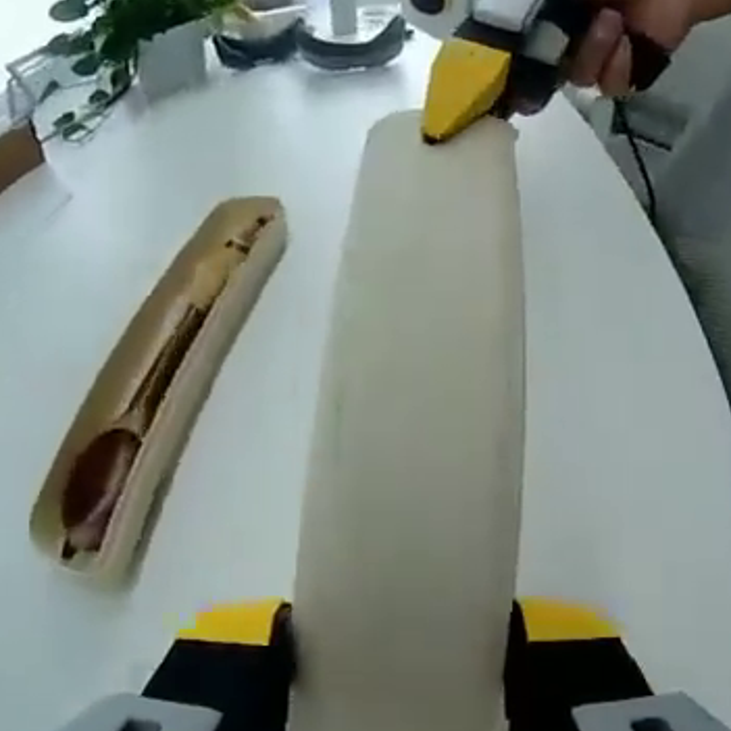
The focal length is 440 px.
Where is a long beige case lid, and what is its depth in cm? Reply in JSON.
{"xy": [409, 375], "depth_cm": 10.6}
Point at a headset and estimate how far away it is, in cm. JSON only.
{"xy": [315, 38], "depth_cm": 46.4}
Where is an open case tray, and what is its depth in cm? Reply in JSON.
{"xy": [159, 386], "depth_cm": 18.3}
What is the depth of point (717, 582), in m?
0.146
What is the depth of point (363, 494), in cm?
9.9
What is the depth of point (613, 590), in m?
0.148
